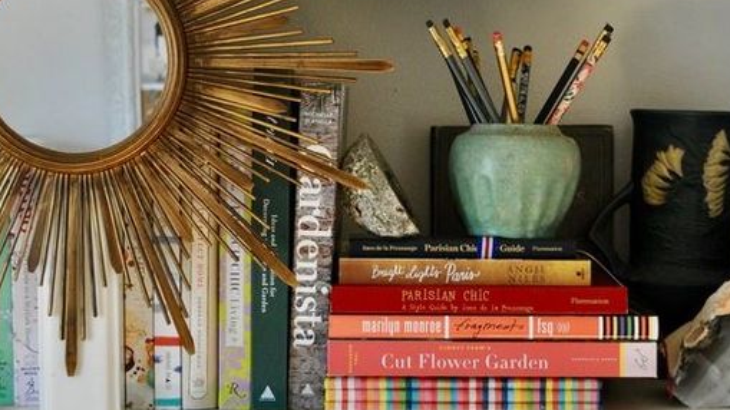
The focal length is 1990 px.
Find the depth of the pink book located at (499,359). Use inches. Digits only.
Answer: 59.8
